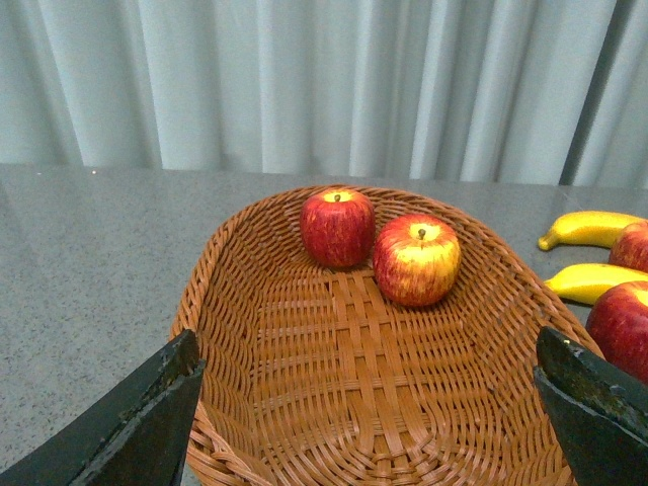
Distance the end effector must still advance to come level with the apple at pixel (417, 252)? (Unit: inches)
7.3 in ahead.

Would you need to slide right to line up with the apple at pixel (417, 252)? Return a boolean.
True

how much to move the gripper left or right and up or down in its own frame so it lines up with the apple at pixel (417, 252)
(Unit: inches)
Move 2.4 in right and 3.4 in down.

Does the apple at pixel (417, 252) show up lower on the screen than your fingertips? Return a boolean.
False.

